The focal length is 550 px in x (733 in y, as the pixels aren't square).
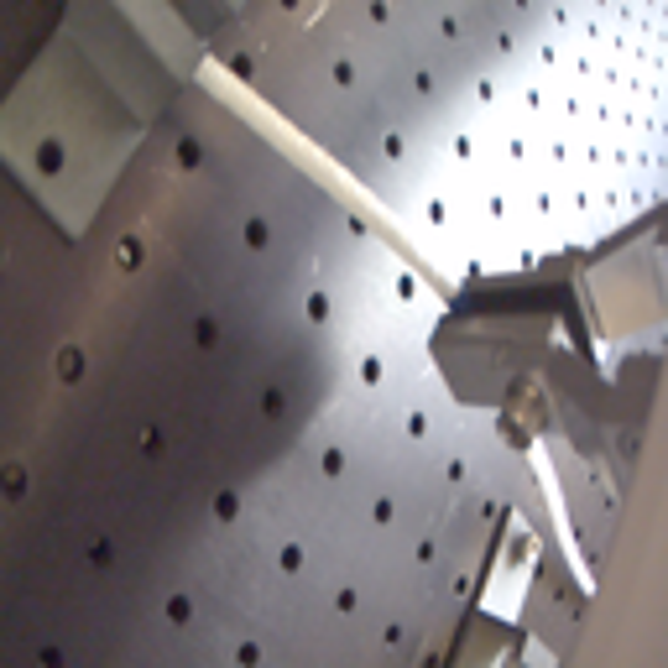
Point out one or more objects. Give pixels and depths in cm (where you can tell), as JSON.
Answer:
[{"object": "bracket", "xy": [80, 122], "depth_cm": 11.1}, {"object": "cable", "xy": [300, 164]}]

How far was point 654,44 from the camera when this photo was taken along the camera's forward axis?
311 millimetres

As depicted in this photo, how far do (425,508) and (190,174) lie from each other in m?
0.112

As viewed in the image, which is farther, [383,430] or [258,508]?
[383,430]

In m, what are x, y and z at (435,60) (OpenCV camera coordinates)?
(0.034, -0.073, 0.181)

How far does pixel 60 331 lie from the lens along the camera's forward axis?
113 millimetres

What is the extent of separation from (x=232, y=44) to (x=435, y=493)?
12.7 cm

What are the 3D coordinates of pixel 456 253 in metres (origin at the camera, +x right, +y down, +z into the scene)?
(0.041, -0.022, 0.189)

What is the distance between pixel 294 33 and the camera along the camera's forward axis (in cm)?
14.8

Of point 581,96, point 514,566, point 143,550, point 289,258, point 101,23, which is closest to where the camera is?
point 101,23

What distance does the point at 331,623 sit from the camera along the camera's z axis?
0.526 ft

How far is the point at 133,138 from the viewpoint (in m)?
0.118

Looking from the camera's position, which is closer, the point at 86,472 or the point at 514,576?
the point at 86,472

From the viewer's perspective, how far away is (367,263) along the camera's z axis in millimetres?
165

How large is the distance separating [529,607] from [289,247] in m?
0.167

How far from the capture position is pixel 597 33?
258 millimetres

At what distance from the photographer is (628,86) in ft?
0.921

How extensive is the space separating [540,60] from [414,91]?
85mm
